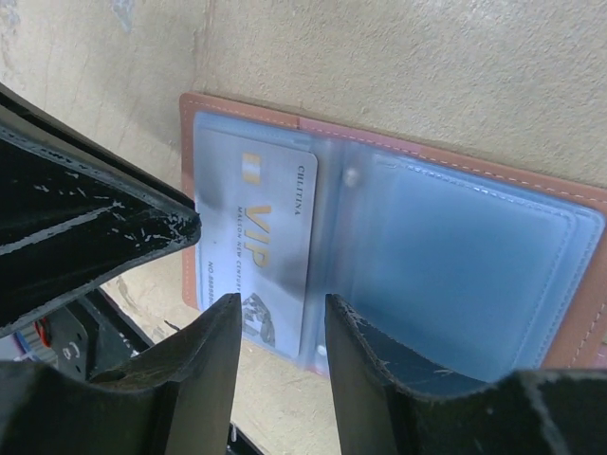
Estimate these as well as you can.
Query: Is the distance from the camera to the surface at x=542, y=240 greater than the distance to the surface at x=129, y=119? Write 1 for yes and 0 for no.
Result: 0
Query: From the camera, how far is the surface at x=127, y=264 in mm?
Result: Close to 136 millimeters.
Query: closer one? the surface at x=471, y=67 / the surface at x=130, y=142
Result: Going with the surface at x=471, y=67.
Query: how far between the surface at x=471, y=67 and the surface at x=129, y=119
I need it in mm.
Result: The distance is about 157 millimeters.
Query: the depth at the surface at x=382, y=110 in mm?
Result: About 127 millimeters.
